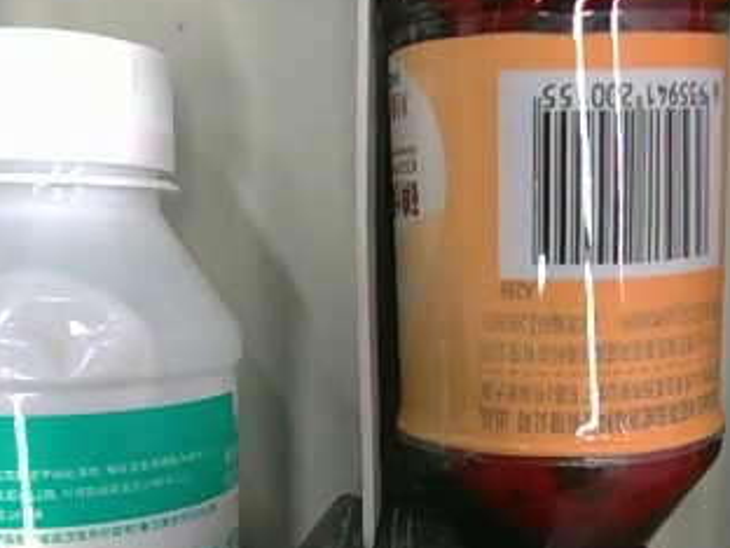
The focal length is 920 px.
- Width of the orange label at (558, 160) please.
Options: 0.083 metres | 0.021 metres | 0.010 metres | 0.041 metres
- 0.041 metres
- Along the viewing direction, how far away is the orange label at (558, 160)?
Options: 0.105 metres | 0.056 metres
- 0.105 metres
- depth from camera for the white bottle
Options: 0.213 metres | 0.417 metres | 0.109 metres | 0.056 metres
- 0.109 metres
